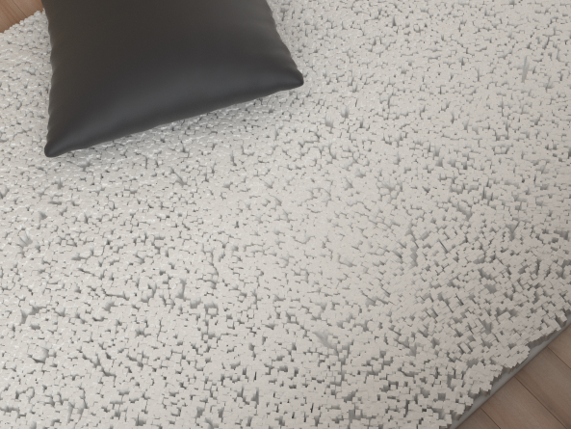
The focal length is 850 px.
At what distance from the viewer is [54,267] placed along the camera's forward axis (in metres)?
1.74

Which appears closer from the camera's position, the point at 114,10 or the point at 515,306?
the point at 515,306

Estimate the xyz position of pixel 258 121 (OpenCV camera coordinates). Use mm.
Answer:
(-60, -205, 1884)

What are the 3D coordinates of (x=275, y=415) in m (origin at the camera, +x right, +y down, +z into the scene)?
(-0.02, 0.34, 1.56)

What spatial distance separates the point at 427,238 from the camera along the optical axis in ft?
5.62

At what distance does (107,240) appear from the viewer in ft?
5.82

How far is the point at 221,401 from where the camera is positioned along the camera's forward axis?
1.58 meters

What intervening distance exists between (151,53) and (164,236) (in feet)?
1.28

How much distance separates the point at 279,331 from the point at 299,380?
0.32 feet

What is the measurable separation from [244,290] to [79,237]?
370 mm

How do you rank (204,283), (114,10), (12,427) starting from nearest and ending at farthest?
(12,427)
(204,283)
(114,10)

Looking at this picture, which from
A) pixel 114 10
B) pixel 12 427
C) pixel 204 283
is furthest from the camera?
pixel 114 10

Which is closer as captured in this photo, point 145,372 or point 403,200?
point 145,372

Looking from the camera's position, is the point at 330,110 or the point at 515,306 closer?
the point at 515,306

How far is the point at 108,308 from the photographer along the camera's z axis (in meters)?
1.71

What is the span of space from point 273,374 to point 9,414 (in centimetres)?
49

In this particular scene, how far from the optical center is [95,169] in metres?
1.86

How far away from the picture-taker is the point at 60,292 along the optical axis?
5.62ft

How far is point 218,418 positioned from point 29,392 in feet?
1.16

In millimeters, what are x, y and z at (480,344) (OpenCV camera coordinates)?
(349, 227, 1595)

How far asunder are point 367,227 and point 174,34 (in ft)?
1.90

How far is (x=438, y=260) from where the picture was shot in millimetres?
1685

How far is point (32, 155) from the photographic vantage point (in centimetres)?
189
